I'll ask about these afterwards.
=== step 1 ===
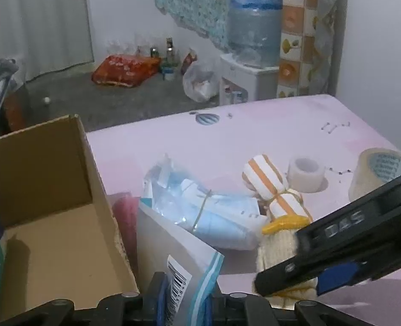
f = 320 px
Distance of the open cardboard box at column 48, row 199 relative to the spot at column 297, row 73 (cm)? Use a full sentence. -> The spot at column 297, row 73 and the open cardboard box at column 48, row 199 sit about 92.6 cm from each other.
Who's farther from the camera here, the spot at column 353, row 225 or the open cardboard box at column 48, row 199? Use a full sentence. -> Seen from the camera, of the spot at column 353, row 225 and the open cardboard box at column 48, row 199 the further one is the open cardboard box at column 48, row 199.
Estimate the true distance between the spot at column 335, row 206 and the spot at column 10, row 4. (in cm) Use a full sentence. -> As the crow flies, the spot at column 335, row 206 to the spot at column 10, row 4 is 277.0 cm.
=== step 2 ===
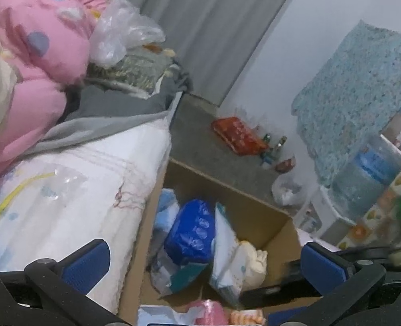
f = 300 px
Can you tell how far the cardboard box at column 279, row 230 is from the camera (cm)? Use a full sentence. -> The range from the camera to the cardboard box at column 279, row 230 is 45.2 cm.
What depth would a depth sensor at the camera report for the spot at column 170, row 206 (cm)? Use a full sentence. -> The spot at column 170, row 206 appears at a camera distance of 38.8 cm.
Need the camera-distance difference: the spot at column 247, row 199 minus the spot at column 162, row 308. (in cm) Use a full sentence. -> The depth gap between the spot at column 162, row 308 and the farther spot at column 247, row 199 is 14.6 cm.
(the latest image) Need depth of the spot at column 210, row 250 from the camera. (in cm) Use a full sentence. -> The distance from the camera to the spot at column 210, row 250 is 34.2 cm.
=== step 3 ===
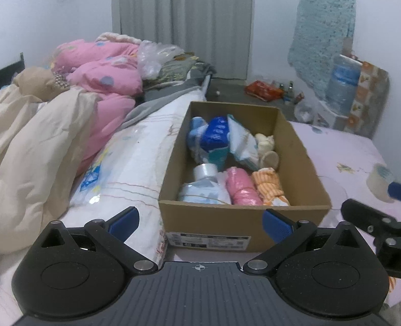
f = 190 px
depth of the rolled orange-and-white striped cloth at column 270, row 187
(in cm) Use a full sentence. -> The rolled orange-and-white striped cloth at column 270, row 187 sits 32.1 cm from the camera.
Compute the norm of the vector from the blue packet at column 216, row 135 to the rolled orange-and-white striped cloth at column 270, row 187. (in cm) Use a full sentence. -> The vector from the blue packet at column 216, row 135 to the rolled orange-and-white striped cloth at column 270, row 187 has a length of 14.2 cm.
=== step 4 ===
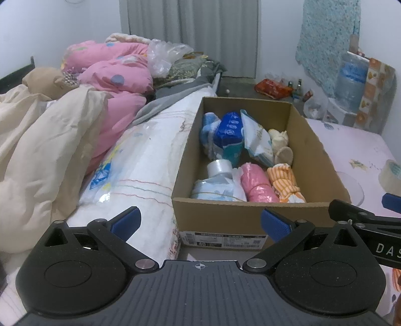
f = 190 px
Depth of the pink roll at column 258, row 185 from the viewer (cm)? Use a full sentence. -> The range from the camera to the pink roll at column 258, row 185 is 29.3 cm.
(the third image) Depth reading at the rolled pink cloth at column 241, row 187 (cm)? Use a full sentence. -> The rolled pink cloth at column 241, row 187 has a depth from the camera of 31.8 cm.
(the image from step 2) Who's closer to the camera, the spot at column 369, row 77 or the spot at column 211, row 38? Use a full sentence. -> Between the spot at column 369, row 77 and the spot at column 211, row 38, the one more in the foreground is the spot at column 369, row 77.
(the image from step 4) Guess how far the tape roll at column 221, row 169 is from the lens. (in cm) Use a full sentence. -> As far as I can tell, the tape roll at column 221, row 169 is 32.0 cm from the camera.
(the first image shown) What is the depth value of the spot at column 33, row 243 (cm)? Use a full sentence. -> The depth of the spot at column 33, row 243 is 29.6 cm.
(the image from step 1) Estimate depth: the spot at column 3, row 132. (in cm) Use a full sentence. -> The distance from the camera to the spot at column 3, row 132 is 115.2 cm.
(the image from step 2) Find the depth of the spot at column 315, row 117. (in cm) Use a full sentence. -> The camera is separated from the spot at column 315, row 117 by 225.2 cm.
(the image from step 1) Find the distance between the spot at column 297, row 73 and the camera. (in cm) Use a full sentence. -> The depth of the spot at column 297, row 73 is 102.5 cm.
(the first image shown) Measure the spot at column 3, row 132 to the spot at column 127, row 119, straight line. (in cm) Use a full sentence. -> The straight-line distance between the spot at column 3, row 132 and the spot at column 127, row 119 is 64.8 cm.
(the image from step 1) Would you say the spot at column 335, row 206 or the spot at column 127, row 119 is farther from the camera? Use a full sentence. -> Depth comparison of the spot at column 335, row 206 and the spot at column 127, row 119: the farther is the spot at column 127, row 119.
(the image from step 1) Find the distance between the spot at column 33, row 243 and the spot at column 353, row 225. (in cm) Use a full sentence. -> The direct distance between the spot at column 33, row 243 and the spot at column 353, row 225 works out to 29.9 cm.
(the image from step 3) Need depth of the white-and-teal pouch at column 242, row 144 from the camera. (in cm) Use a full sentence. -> The photo places the white-and-teal pouch at column 242, row 144 at a depth of 37.8 cm.
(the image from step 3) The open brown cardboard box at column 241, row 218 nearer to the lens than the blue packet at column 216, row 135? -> Yes.
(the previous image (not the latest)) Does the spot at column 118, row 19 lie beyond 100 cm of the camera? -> Yes.
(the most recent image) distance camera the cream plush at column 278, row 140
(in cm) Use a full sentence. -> The camera is separated from the cream plush at column 278, row 140 by 36.0 cm.
